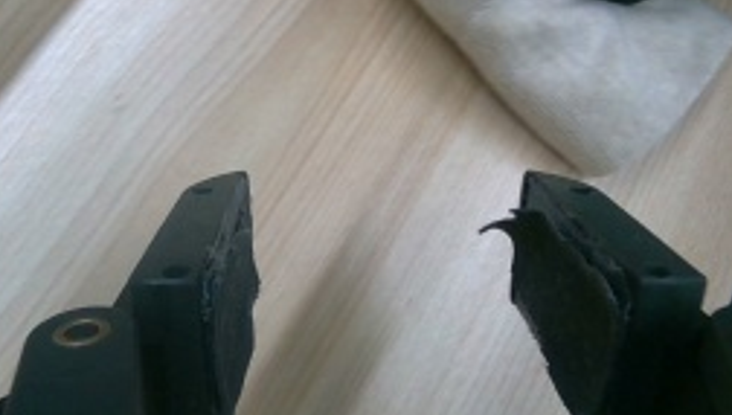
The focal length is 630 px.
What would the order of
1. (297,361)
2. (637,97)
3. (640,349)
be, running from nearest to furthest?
(640,349) → (297,361) → (637,97)

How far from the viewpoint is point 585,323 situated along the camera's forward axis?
84 mm

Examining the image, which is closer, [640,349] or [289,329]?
[640,349]

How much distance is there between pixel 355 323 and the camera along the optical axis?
5.59 inches

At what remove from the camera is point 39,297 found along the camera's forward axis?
12.9cm

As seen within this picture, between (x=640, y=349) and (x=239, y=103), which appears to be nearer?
(x=640, y=349)

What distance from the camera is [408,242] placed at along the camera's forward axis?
0.489 feet

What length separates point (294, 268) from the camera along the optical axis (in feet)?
0.466

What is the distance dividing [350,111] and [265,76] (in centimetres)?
2.2

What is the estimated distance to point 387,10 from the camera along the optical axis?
163 mm

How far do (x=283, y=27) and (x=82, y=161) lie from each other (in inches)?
2.25

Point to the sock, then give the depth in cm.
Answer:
[567,30], 15.3 cm

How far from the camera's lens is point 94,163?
13.8cm

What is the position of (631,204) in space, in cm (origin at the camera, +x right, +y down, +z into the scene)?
(6.8, -0.1, 16.4)

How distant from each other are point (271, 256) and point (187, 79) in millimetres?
46

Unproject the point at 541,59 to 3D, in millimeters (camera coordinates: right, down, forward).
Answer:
(42, -35, 154)

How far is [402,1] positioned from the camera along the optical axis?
16.4cm

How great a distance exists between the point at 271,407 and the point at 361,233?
4.4 centimetres
